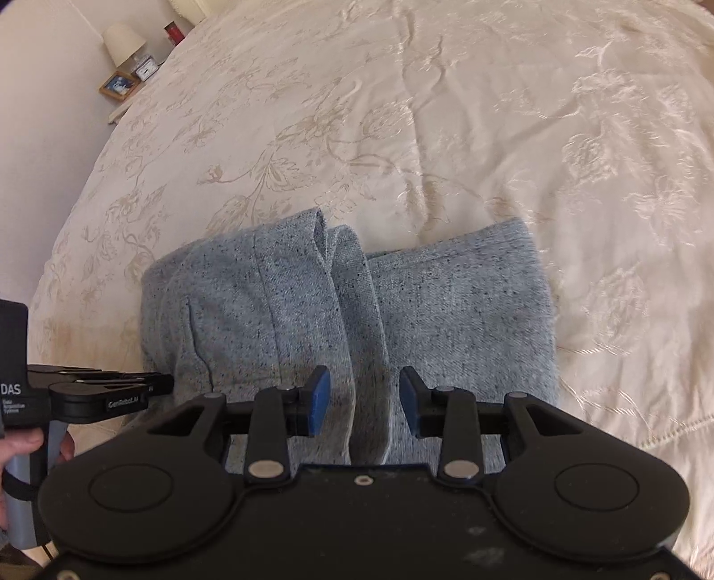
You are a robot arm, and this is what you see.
Q: Is the surface at 336,382 at less than 100 millimetres from the camera? True or false?
A: false
Q: depth of the surface at 216,263
Use millimeters.
A: It's 194 millimetres away.
Q: Give me the depth of the embroidered bedspread located at 446,111. Use millimeters.
A: I'd say 271 millimetres.
